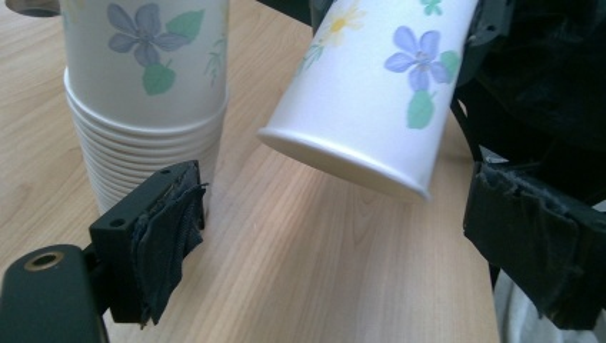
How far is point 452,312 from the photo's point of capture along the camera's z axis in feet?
0.783

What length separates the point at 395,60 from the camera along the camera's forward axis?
0.096 m

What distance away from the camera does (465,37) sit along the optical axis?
0.110 meters

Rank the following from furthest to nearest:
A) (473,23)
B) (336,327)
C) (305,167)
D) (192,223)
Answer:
(305,167), (336,327), (473,23), (192,223)

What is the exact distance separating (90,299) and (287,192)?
0.212 metres

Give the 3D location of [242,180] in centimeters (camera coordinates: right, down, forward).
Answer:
(-5.0, 0.7, 25.6)

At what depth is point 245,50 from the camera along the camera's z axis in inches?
15.25

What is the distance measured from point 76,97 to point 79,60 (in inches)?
0.80

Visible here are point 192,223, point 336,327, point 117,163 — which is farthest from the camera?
point 336,327

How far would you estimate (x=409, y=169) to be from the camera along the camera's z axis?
0.305 ft

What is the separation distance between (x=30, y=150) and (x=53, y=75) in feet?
0.292

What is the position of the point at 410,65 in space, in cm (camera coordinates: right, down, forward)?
(3.4, -3.3, 9.7)

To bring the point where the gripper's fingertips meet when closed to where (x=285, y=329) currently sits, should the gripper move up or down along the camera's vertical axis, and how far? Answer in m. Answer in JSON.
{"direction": "down", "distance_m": 0.096}

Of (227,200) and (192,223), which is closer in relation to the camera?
(192,223)

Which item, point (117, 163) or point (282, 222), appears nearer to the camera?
point (117, 163)

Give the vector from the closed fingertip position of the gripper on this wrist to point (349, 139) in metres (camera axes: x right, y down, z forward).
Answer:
(0.004, -0.011, -0.020)

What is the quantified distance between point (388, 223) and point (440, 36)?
0.657 ft

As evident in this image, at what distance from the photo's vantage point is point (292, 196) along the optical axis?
0.861 ft

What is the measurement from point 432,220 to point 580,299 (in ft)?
0.812

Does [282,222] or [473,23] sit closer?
[473,23]

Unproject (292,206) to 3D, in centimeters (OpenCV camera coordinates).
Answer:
(-0.9, 2.9, 25.6)

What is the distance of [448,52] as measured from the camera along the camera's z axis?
0.102 meters

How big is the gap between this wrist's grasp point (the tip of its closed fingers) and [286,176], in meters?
0.165

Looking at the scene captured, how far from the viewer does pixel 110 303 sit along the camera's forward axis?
6.9 centimetres

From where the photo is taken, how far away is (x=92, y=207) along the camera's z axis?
0.203m

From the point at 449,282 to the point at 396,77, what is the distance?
222 millimetres

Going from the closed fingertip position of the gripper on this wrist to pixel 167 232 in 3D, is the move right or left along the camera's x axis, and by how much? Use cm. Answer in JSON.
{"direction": "left", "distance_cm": 4.4}
